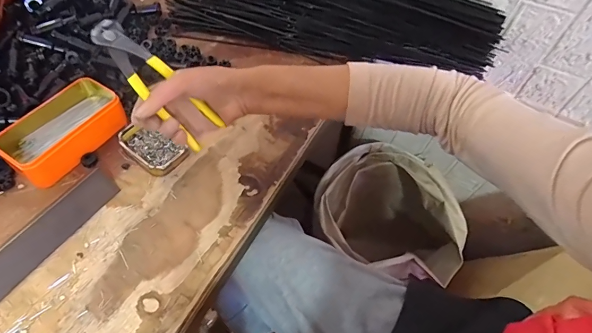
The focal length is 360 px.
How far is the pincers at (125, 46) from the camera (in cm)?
39.9
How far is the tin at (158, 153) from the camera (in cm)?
47.7
